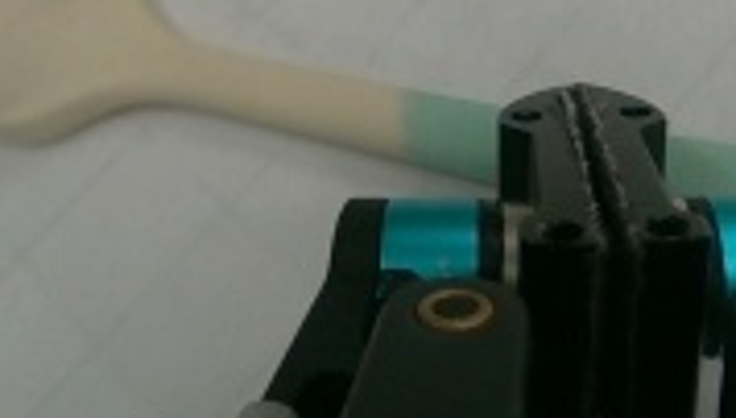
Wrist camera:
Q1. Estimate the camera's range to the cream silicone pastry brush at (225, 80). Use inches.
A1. 5.2

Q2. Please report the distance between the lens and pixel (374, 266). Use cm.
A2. 8.4

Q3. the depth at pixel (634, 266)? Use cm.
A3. 7.3

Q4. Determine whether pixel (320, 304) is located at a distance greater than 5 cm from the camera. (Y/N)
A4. Y

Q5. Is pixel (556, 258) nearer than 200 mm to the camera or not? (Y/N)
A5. Y

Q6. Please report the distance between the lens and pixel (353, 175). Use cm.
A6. 12.2

